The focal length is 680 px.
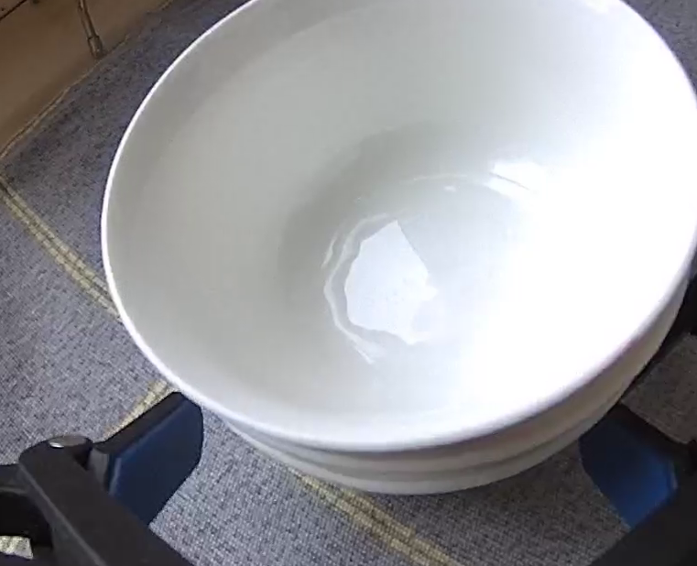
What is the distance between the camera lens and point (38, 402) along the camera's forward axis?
202 millimetres

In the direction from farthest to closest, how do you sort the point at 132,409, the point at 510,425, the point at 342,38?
the point at 132,409, the point at 342,38, the point at 510,425

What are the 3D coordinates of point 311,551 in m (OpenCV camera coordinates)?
(-0.010, 0.070, 0.169)

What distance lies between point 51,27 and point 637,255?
336 mm

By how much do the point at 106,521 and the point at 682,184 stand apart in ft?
0.326

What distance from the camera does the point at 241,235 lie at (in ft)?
0.484

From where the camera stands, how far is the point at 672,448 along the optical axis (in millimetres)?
107

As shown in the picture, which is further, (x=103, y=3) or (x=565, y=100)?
(x=103, y=3)

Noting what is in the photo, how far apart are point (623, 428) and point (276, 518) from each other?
0.097m

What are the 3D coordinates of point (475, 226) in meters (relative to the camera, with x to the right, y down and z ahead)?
(0.029, -0.013, 0.152)

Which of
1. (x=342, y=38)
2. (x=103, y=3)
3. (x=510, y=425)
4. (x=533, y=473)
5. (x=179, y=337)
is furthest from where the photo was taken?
(x=103, y=3)

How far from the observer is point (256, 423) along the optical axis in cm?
9.8

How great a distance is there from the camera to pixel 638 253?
11.4 cm

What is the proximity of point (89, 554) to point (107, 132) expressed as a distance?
0.229 m

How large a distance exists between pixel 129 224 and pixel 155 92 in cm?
3.0

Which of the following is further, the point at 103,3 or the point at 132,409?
the point at 103,3

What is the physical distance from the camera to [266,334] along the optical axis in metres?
0.141

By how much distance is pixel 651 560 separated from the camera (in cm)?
6.7

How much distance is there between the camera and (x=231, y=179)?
147 millimetres

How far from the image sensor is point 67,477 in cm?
9.3

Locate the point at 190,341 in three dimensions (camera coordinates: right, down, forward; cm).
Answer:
(-2.9, 1.1, 12.1)

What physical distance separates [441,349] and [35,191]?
0.645 feet
